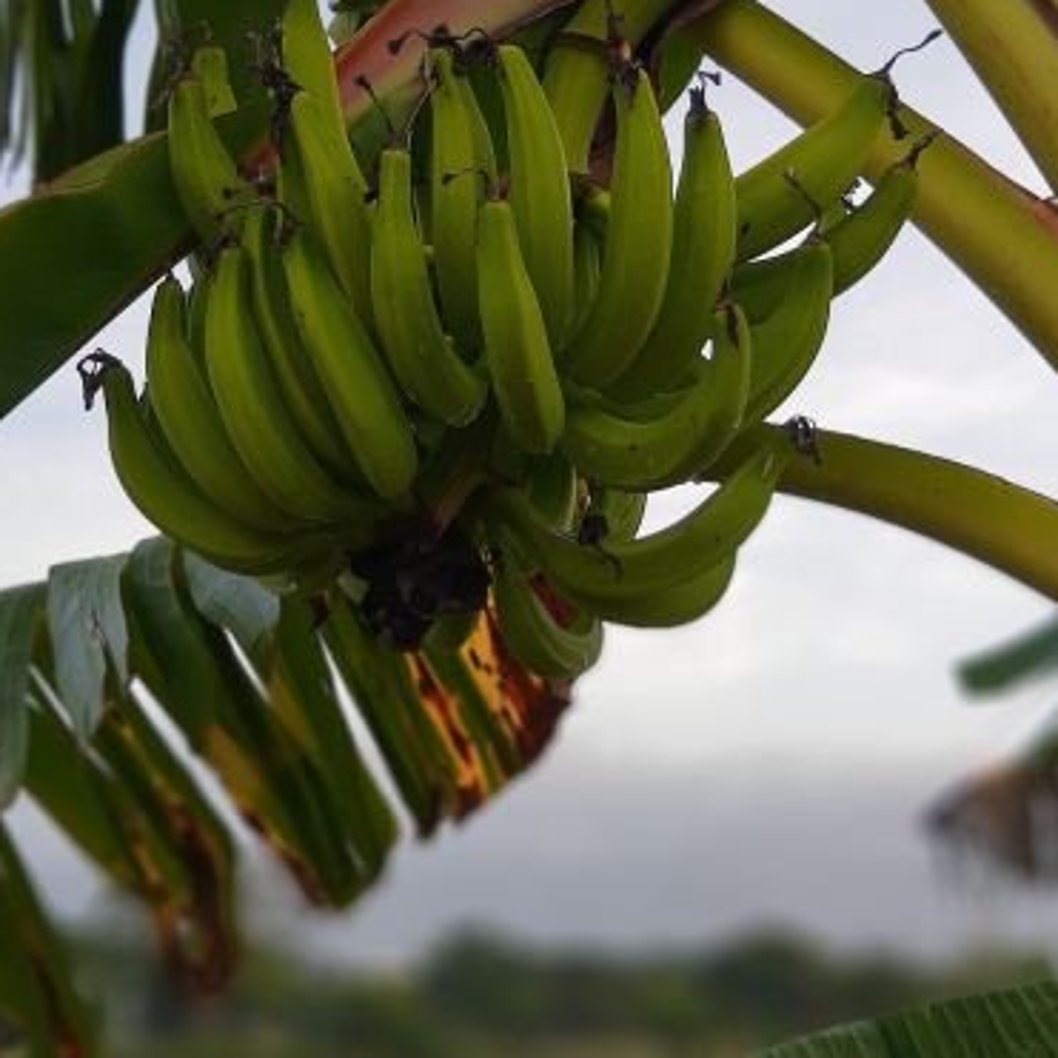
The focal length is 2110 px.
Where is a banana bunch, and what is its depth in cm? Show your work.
Pixel: (480, 349)
Opposite edges: (86, 400), (891, 240)
Size in the image = √((891 − 86)² + (400 − 240)²) = 821 px
Physical size ≈ 43.2 cm
Depth = focal length × physical size / size in the image = 2110 × 43.2 / 821 = 111.0 cm
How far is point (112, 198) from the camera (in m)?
1.138
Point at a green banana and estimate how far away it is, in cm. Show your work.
Pixel: (628, 246)
Opposite edges: (603, 383), (645, 72)
Size in the image = √((645 − 603)² + (383 − 72)²) = 314 px
Physical size ≈ 16.1 cm
Depth = focal length × physical size / size in the image = 2110 × 16.1 / 314 = 108.2 cm
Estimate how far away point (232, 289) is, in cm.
109.9
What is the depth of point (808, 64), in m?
1.267
